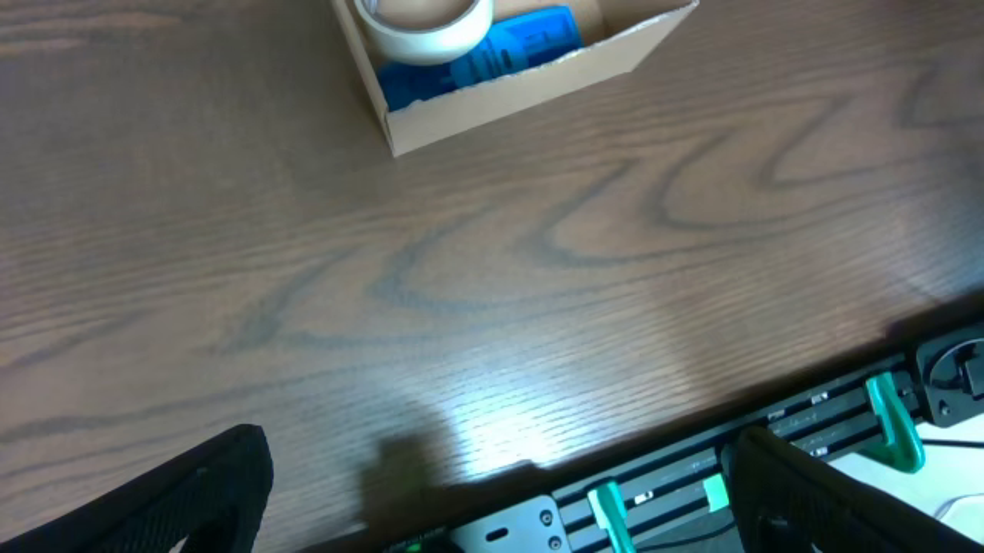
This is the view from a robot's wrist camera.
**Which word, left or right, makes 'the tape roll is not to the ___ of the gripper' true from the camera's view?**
right

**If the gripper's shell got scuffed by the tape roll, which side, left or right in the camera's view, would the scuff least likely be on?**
right

